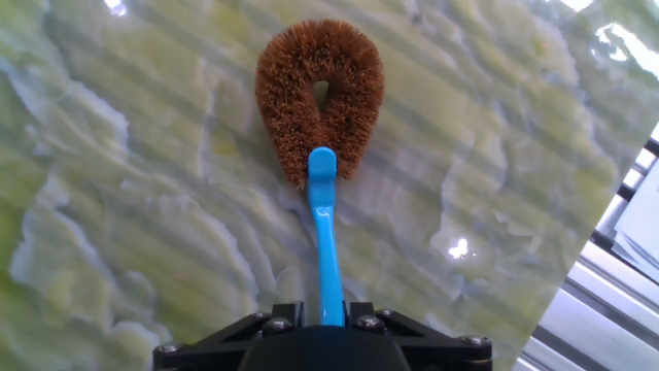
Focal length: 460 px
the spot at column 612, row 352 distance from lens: 333 millimetres
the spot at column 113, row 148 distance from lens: 316 millimetres
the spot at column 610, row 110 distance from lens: 339 millimetres
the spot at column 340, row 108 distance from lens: 288 millimetres
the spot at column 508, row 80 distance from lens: 335 millimetres
